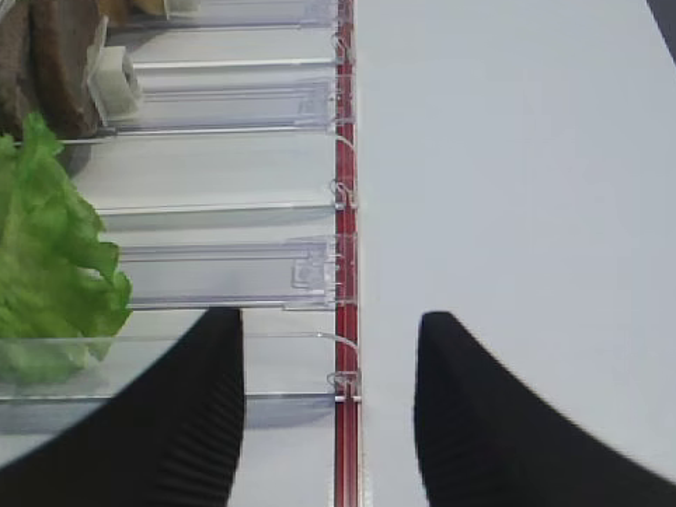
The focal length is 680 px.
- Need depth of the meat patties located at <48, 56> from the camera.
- 32.1 centimetres.
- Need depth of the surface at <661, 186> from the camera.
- 36.1 centimetres.
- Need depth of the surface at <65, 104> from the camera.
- 33.8 centimetres.
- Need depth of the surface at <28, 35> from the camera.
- 31.8 centimetres.
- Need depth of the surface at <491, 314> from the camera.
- 32.4 centimetres.
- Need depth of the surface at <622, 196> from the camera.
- 35.8 centimetres.
